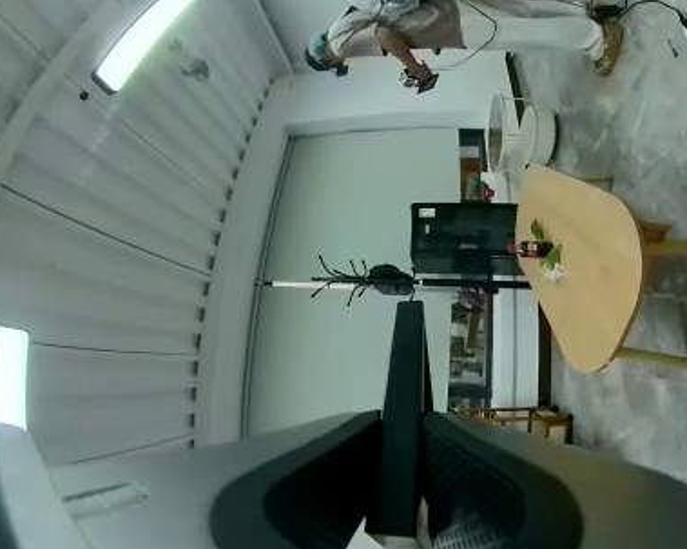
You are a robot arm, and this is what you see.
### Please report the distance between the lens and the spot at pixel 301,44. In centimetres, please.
279.8

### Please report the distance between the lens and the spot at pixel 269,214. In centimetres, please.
294.0

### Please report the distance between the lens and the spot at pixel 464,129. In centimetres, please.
250.6

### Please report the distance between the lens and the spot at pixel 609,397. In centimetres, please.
85.4

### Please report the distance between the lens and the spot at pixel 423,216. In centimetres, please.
177.6

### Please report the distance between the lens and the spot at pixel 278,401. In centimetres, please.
242.1

